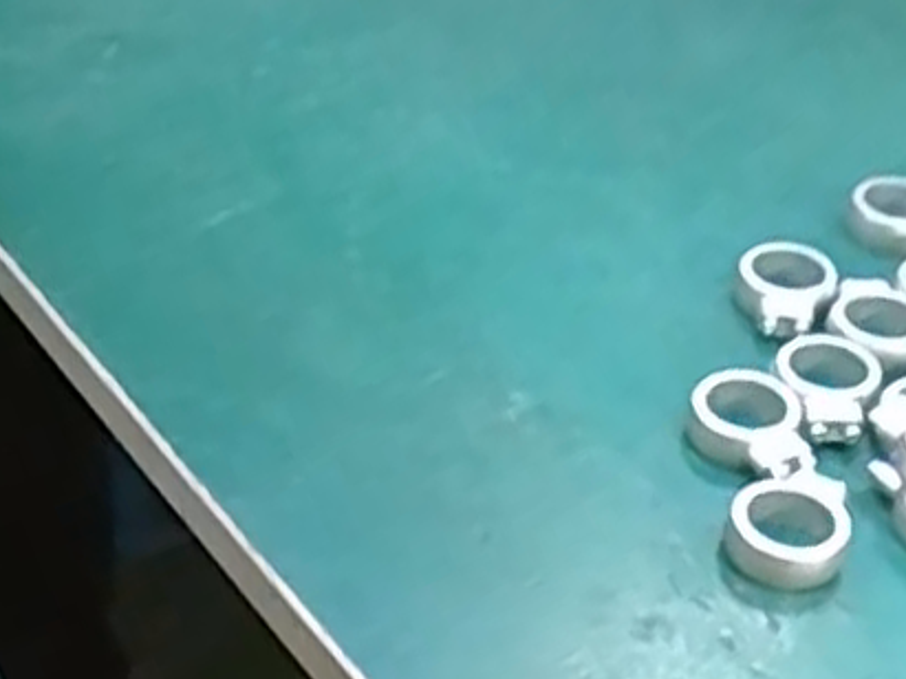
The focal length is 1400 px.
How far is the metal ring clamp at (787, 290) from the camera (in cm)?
37.5
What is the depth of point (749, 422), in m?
0.332
